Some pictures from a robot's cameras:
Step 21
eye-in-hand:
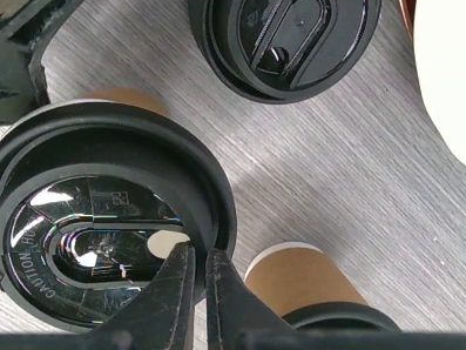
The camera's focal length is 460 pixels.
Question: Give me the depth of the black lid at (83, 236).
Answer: 5.5 inches.

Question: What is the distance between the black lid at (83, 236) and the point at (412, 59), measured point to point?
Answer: 8.4 inches.

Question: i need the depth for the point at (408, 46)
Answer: 10.4 inches.

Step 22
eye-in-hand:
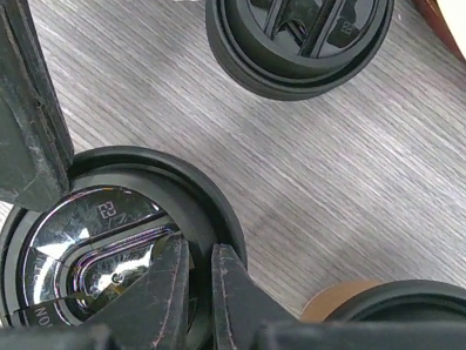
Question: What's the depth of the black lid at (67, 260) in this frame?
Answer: 5.7 inches.

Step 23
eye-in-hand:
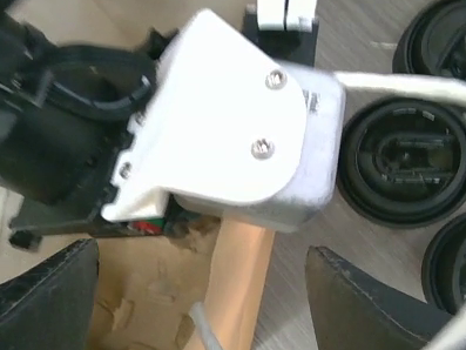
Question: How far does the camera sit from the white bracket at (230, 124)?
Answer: 4.6 inches.

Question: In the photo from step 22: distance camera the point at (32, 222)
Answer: 5.7 inches.

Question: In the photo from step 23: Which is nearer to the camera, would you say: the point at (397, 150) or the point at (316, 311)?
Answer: The point at (316, 311).

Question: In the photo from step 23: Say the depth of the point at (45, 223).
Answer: 6.9 inches.

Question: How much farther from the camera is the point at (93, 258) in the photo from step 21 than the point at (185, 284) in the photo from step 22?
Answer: 1.5 inches.

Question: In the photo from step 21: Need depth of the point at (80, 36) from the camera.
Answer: 9.5 inches.

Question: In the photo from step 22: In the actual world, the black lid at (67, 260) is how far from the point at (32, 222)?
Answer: 0.7 inches.

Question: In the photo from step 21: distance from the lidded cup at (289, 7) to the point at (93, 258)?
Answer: 5.4 inches.

